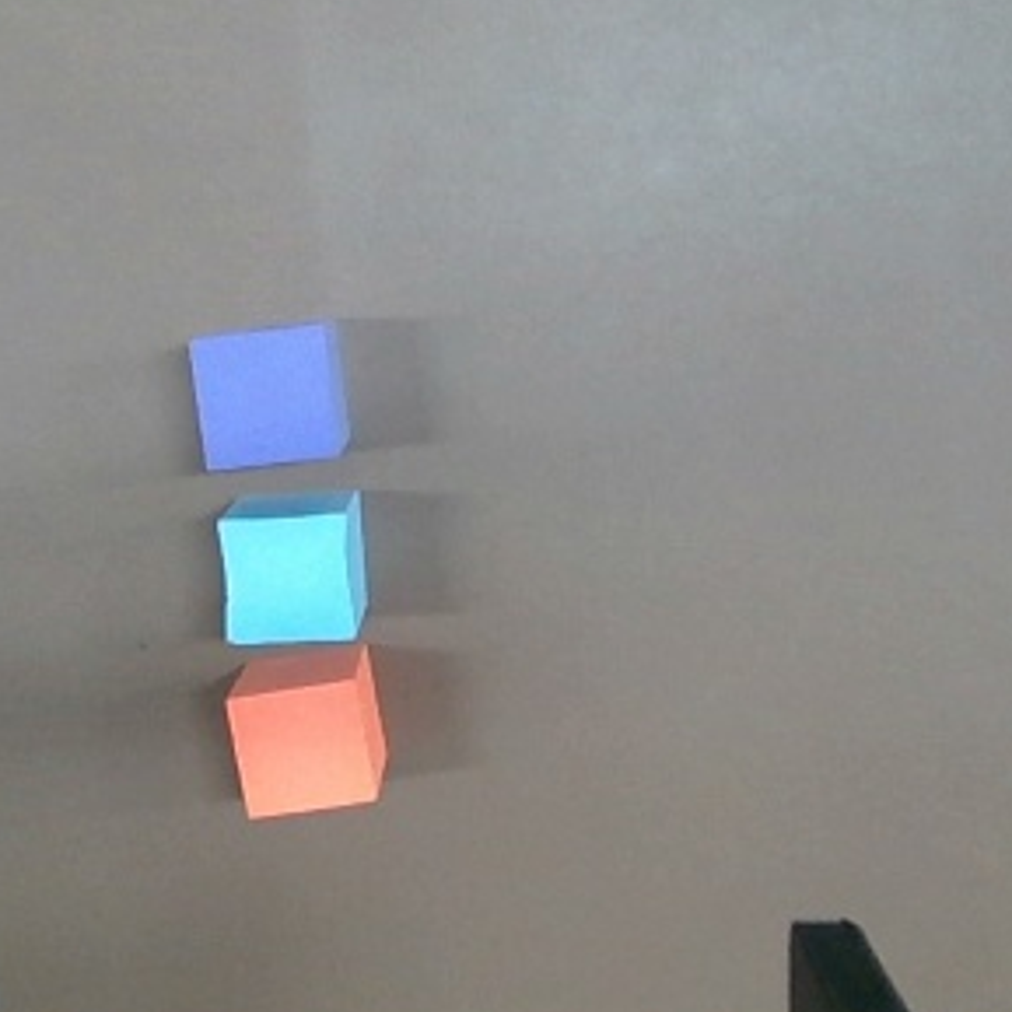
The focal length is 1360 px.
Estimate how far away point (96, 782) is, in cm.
70.5
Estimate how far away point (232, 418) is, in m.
0.610
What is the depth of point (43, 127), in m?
0.650
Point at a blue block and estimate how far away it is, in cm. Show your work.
Position in the image: (267, 386)
Opposite edges: (196, 405), (345, 387)
Span in the image = √((345 − 196)² + (405 − 387)²) = 150 px
Actual span ≈ 6.8 cm
Depth = focal length × actual span / span in the image = 1360 × 6.8 / 150 = 61.7 cm
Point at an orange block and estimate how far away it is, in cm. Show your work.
Position in the image: (306, 709)
Opposite edges: (232, 741), (381, 720)
Span in the image = √((381 − 232)² + (741 − 720)²) = 150 px
Actual span ≈ 7.1 cm
Depth = focal length × actual span / span in the image = 1360 × 7.1 / 150 = 64.4 cm
